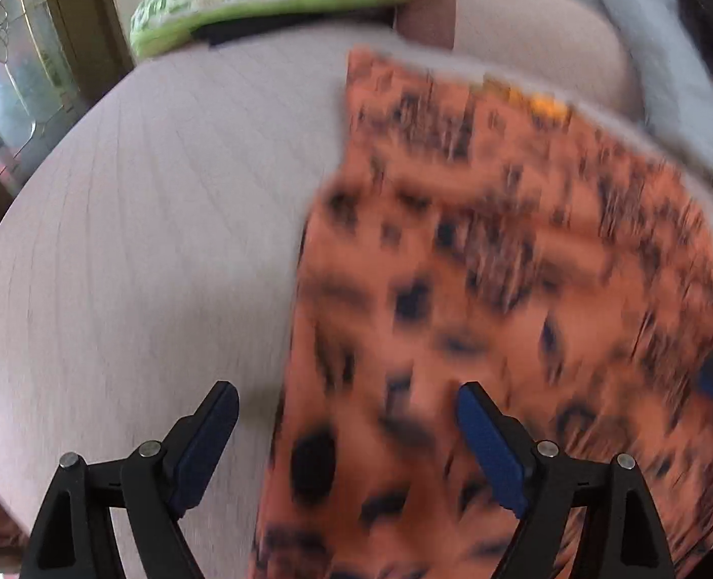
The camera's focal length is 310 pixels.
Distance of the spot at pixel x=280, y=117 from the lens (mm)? 250 millimetres
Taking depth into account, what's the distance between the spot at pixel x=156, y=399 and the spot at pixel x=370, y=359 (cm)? 12.8 centimetres
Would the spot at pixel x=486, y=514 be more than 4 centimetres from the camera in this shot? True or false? true
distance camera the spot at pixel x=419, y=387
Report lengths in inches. 4.7 inches
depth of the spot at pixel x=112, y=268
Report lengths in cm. 17.8 centimetres
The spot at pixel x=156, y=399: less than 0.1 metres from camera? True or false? false
